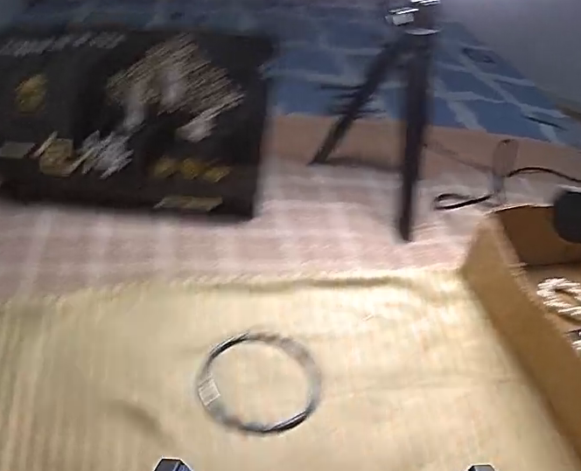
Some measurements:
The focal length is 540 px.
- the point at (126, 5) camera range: 962 millimeters
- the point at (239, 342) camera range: 336 millimeters
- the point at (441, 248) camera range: 453 millimeters
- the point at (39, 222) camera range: 401 millimeters
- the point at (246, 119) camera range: 398 millimeters
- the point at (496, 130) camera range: 725 millimeters
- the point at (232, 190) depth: 423 millimeters
